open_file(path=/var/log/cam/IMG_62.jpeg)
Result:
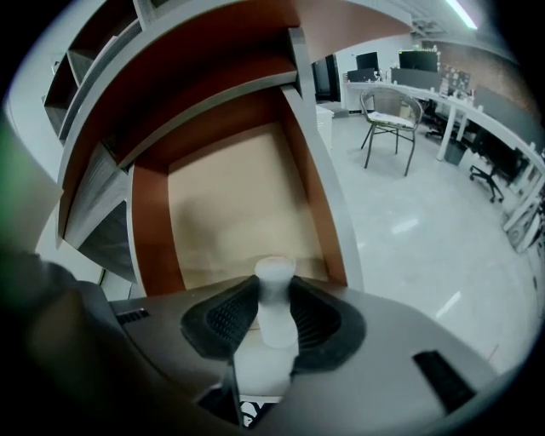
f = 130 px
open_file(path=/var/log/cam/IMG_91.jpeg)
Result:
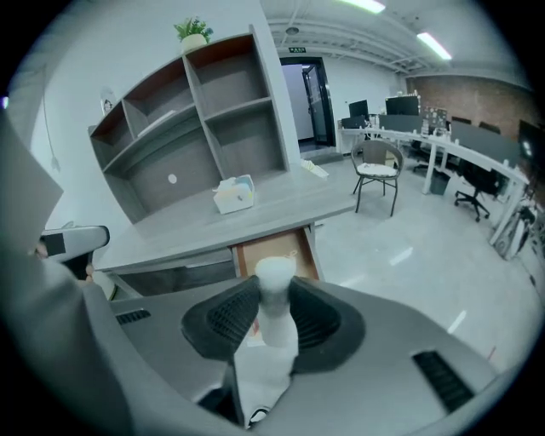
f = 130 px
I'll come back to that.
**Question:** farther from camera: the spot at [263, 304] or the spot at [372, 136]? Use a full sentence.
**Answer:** Of the spot at [263, 304] and the spot at [372, 136], the one farther from the camera is the spot at [372, 136].

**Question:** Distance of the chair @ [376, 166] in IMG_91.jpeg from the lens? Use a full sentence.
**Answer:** The camera's distance to the chair @ [376, 166] in IMG_91.jpeg comes out to 1.116 meters.

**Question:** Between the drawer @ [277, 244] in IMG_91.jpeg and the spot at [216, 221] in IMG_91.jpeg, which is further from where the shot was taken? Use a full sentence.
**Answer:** Measured from the camera, the farther of the spot at [216, 221] in IMG_91.jpeg and the drawer @ [277, 244] in IMG_91.jpeg is the drawer @ [277, 244] in IMG_91.jpeg.

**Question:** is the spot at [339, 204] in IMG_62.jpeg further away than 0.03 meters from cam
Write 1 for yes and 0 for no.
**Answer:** 1

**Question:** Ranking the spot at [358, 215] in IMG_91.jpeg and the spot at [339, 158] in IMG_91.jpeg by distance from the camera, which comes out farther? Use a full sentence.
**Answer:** Between the spot at [358, 215] in IMG_91.jpeg and the spot at [339, 158] in IMG_91.jpeg, the object deeper in the scene is the spot at [339, 158] in IMG_91.jpeg.

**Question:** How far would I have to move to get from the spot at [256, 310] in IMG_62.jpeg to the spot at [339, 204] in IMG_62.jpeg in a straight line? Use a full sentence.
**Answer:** The spot at [256, 310] in IMG_62.jpeg and the spot at [339, 204] in IMG_62.jpeg sit about 0.110 meters from each other.

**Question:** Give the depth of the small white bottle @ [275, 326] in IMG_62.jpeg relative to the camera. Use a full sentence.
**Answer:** The distance from the camera to the small white bottle @ [275, 326] in IMG_62.jpeg is 0.101 meters.

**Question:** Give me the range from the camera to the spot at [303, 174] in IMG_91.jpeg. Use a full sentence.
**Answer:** The spot at [303, 174] in IMG_91.jpeg lies at roughly 0.419 meters from the camera.

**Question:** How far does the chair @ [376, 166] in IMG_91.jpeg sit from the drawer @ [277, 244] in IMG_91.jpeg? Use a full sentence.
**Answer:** The chair @ [376, 166] in IMG_91.jpeg lies at a distance from the drawer @ [277, 244] in IMG_91.jpeg of about 1.469 meters.

